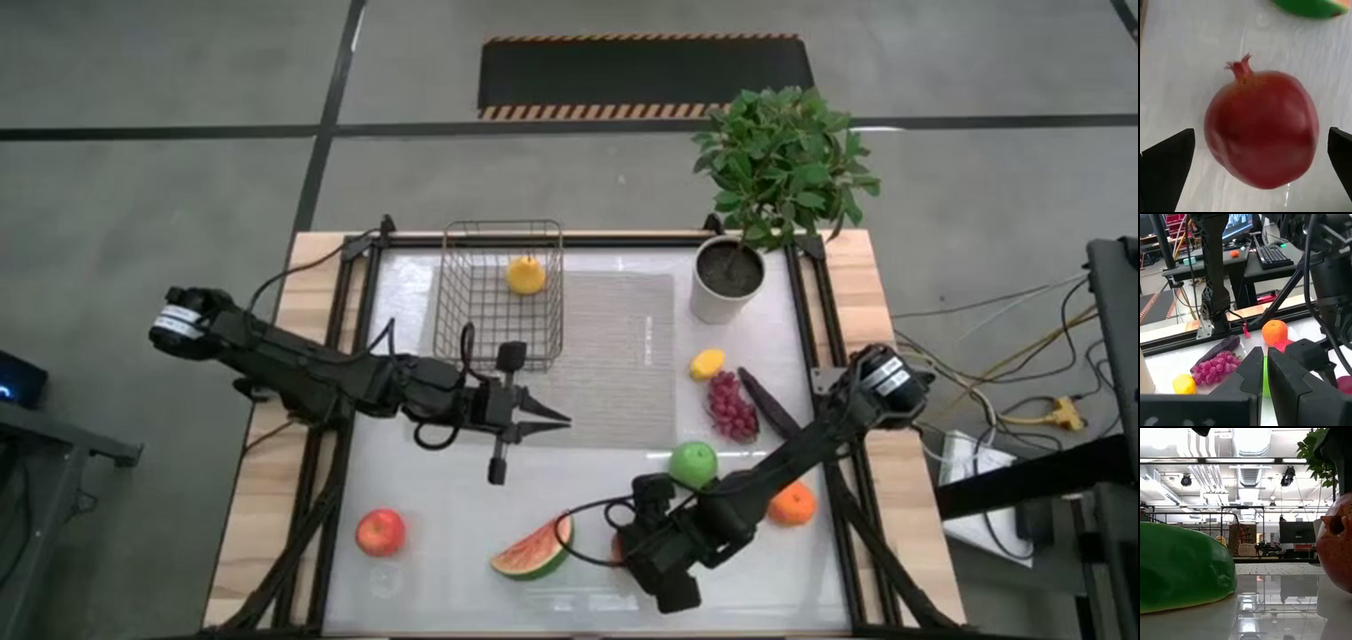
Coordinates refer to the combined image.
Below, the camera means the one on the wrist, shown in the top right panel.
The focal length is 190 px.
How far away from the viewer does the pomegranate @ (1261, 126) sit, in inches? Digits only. 4.5
